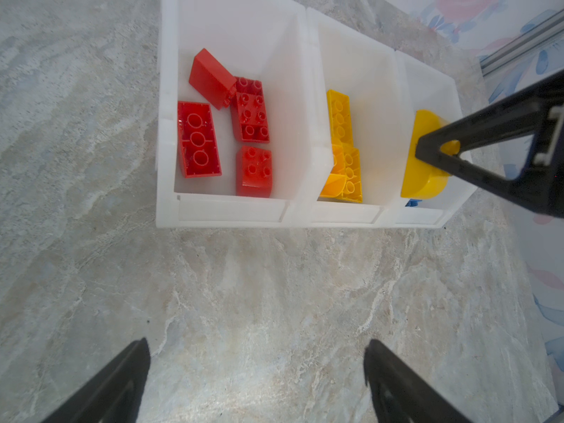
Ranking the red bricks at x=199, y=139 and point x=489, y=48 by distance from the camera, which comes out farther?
It's point x=489, y=48.
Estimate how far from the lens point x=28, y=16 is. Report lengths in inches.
Somewhere near 6.8 in.
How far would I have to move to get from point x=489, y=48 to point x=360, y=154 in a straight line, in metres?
That's roughly 0.596 m.
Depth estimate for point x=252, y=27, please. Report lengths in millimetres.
Somewhere near 219 mm.
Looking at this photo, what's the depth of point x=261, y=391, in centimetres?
It's 21.2 cm away.
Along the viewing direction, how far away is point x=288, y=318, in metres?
Looks like 0.240 m.
